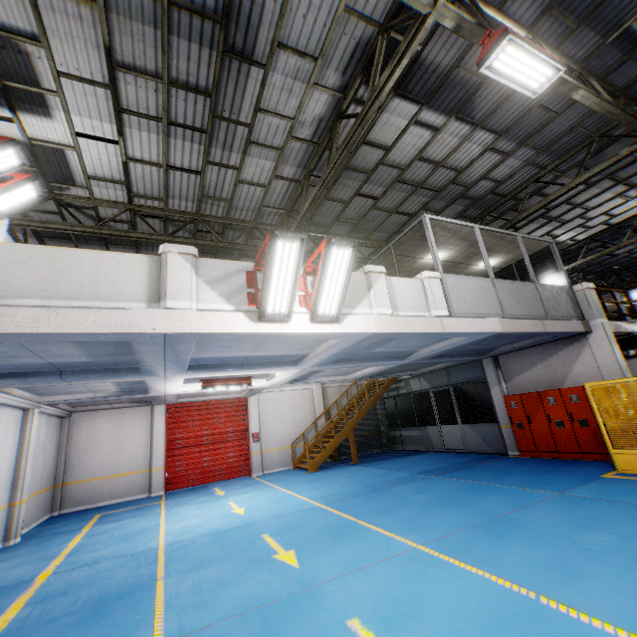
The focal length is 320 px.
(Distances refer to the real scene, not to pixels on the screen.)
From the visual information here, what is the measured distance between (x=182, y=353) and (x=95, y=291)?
2000 millimetres

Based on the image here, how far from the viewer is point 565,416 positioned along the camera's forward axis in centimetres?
1040

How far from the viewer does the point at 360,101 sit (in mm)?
7422

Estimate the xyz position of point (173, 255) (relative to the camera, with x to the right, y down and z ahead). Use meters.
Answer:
(-2.46, -1.07, 5.40)

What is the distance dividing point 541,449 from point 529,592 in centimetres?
913

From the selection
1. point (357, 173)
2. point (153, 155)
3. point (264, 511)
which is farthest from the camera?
point (357, 173)

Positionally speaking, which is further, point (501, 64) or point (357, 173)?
point (357, 173)

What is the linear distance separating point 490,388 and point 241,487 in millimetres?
11044

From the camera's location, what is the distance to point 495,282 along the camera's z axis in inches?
356

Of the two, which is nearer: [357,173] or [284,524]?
[284,524]

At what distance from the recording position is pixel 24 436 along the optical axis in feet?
31.1

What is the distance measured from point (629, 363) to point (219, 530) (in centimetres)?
2224

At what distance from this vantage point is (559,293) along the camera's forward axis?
10312mm

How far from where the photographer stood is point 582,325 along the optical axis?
10156 mm

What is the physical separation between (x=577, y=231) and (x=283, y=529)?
17820mm

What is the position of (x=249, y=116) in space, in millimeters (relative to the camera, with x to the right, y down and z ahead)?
(-1634, -4761, 7523)

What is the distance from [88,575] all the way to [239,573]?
316 centimetres

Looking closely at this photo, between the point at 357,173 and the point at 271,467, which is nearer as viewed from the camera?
the point at 357,173

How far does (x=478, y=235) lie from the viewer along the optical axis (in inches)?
373

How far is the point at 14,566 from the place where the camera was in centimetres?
697

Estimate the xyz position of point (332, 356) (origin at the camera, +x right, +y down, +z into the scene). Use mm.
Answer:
(395, 1049, 8719)

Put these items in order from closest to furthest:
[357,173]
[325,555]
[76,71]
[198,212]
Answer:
[325,555]
[76,71]
[357,173]
[198,212]

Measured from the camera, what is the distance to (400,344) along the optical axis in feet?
30.2
